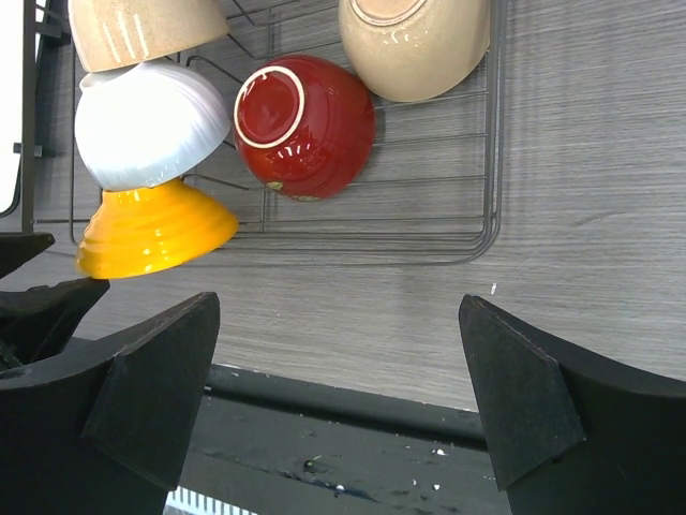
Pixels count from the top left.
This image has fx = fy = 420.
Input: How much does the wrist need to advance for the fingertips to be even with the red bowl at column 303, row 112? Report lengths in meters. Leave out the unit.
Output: 0.175
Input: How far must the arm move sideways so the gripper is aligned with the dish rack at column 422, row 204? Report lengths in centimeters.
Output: right 6.5
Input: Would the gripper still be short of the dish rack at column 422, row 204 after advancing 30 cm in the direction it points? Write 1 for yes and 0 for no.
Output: 0
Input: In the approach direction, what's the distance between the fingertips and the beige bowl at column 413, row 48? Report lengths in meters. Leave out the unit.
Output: 0.190
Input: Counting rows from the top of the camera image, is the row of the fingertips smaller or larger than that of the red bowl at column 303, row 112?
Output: larger
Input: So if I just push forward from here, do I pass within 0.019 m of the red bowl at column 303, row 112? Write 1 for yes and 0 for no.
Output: 0
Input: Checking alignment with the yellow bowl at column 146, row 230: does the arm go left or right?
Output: left
